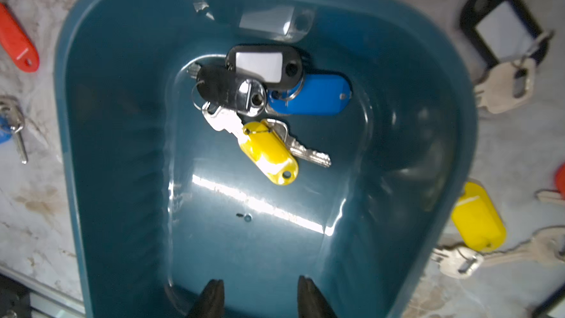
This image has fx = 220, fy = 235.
Imagine showing someone this image flipped left-to-right; which object would they see farther right, the yellow tag located at <475, 218> or the blue tag located at <324, 95>? The blue tag
Sweeping a ruler's edge bottom-to-top across the picture, which object does it meet first, the yellow-tagged key located at <262, 146> or the yellow tag located at <475, 218>? The yellow tag
With the origin at the yellow-tagged key located at <262, 146> and x increasing to the right in the image, is the yellow tag located at <475, 218>'s x coordinate positive or negative? Positive
Using the usual image convention with the origin at the top-left corner, which has a smaller row index: the blue tag located at <324, 95> or the yellow tag located at <475, 218>? The blue tag
